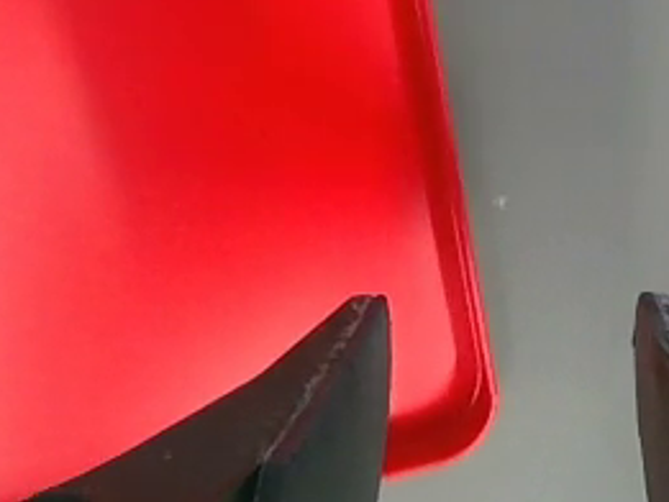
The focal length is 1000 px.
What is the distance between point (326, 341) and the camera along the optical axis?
0.125m

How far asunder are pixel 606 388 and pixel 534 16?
0.075 meters

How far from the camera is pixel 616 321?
189mm

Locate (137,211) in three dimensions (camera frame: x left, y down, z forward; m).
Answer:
(0.032, -0.007, 0.175)

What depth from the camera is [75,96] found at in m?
0.168

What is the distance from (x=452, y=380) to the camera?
191 millimetres

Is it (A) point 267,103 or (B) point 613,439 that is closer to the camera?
(A) point 267,103

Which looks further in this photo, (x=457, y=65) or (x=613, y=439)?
(x=613, y=439)

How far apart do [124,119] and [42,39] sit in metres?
0.017

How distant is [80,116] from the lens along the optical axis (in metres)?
0.169

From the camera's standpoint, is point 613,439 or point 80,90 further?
point 613,439

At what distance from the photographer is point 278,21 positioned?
0.165 m

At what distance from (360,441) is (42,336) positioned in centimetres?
7.6

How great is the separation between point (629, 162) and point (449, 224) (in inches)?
1.37

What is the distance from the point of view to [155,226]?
0.176 m

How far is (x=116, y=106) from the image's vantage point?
16.9 cm

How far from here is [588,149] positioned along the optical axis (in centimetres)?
17.6

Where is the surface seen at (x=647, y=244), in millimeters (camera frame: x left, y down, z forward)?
(-59, -1, 183)

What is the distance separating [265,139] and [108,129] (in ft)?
0.082

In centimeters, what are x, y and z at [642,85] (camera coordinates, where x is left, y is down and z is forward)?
(-5.5, -3.0, 17.2)

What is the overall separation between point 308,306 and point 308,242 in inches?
0.48
